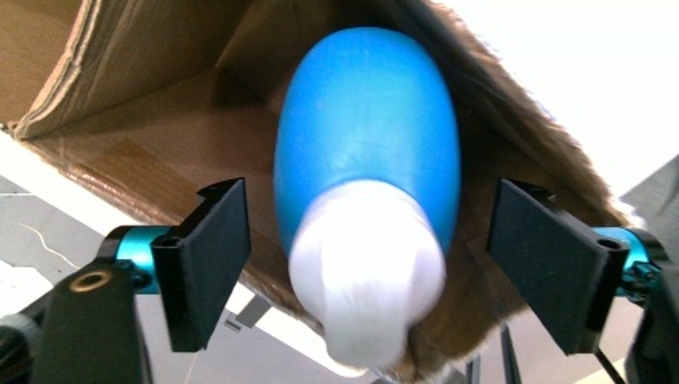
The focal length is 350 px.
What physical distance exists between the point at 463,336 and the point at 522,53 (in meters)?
0.194

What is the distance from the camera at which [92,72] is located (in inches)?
3.80

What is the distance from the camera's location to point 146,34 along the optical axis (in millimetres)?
114

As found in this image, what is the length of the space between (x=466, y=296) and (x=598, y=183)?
0.065 metres

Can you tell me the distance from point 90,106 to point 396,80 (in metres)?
0.094

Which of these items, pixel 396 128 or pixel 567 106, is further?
pixel 567 106

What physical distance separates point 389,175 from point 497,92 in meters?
0.041

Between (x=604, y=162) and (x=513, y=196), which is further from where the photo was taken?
(x=604, y=162)

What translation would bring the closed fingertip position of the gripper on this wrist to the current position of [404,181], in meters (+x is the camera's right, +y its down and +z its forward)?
(0.006, -0.009, -0.025)

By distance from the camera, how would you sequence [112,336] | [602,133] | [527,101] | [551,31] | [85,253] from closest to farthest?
1. [112,336]
2. [527,101]
3. [551,31]
4. [602,133]
5. [85,253]

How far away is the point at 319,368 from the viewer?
0.387 meters

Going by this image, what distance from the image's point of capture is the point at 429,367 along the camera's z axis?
129mm

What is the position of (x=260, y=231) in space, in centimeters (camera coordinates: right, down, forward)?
(-2.9, 1.5, 13.1)

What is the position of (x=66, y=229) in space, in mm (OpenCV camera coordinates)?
(-260, 37, 329)

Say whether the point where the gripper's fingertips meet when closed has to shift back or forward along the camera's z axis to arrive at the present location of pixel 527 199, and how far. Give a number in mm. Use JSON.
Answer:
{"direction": "back", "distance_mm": 26}

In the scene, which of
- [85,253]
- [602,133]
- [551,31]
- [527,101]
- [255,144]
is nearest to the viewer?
[527,101]

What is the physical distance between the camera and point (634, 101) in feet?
0.788

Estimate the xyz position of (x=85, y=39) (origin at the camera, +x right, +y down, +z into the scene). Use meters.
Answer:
(-0.063, -0.038, 0.086)

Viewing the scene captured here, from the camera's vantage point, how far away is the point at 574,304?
0.236ft

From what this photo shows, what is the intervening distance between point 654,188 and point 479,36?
300 mm

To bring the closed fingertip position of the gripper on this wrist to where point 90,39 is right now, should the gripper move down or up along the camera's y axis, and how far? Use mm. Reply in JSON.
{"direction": "up", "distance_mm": 45}

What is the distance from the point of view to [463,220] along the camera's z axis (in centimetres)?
15.4

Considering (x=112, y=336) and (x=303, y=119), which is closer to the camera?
(x=112, y=336)

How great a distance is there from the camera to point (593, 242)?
0.067 metres

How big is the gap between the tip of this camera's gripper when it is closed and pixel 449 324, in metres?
0.058

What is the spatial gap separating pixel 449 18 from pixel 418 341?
115 millimetres

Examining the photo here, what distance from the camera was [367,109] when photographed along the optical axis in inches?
3.95
